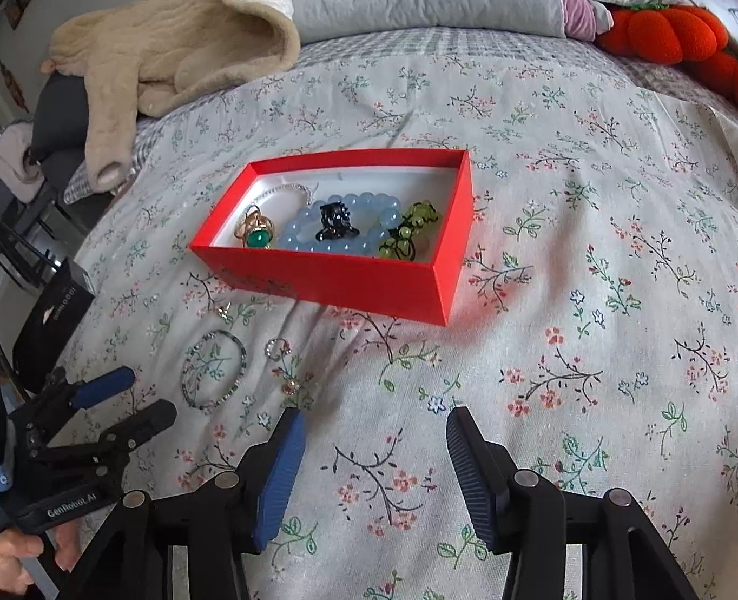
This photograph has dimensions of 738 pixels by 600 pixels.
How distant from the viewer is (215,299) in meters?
0.259

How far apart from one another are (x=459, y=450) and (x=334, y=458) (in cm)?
8.2

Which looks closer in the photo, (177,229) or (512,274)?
(512,274)

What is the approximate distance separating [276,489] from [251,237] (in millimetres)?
163

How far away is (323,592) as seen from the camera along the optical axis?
0.112m

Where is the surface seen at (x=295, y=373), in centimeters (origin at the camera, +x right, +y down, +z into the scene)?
(-4.7, 4.6, 20.4)

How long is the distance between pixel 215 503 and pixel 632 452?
0.612 feet

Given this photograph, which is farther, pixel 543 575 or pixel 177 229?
pixel 177 229

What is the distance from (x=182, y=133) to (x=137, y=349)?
0.499 meters

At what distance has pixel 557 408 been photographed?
0.475ft

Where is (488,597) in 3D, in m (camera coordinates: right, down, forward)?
(0.054, 0.133, 0.097)

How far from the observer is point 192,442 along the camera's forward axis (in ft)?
0.610

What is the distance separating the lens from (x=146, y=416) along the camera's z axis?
157 millimetres

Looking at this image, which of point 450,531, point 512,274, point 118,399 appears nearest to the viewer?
point 450,531

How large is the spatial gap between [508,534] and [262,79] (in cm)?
59.1

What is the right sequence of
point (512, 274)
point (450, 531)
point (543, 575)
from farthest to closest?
point (512, 274) → point (450, 531) → point (543, 575)

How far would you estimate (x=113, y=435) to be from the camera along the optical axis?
0.137 meters

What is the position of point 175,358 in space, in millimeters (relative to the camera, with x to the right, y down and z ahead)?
(-156, 44, 232)

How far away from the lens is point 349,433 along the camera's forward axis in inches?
6.40

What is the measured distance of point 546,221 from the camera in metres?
0.211

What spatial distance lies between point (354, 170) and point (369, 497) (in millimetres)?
202

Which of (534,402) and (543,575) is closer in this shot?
(543,575)

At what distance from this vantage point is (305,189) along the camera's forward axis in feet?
0.784
